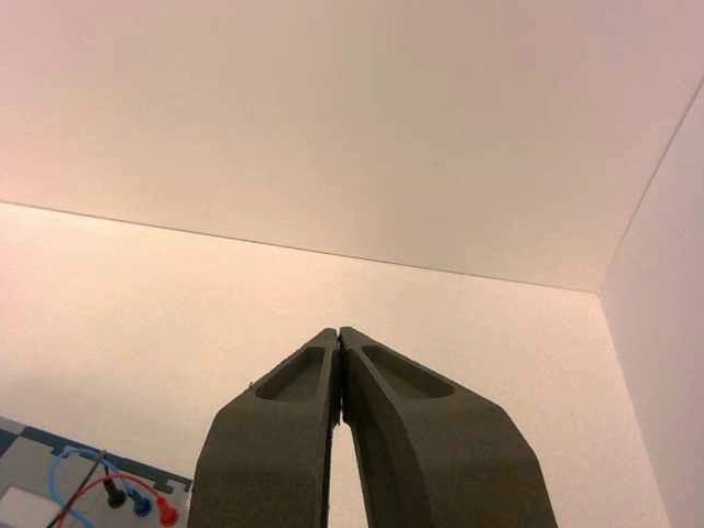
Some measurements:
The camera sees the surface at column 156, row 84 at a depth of 60.3 cm.
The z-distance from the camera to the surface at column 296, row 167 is 64.5 cm.
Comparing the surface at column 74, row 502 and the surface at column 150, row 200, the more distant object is the surface at column 150, row 200.
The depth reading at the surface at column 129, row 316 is 59.9 cm.
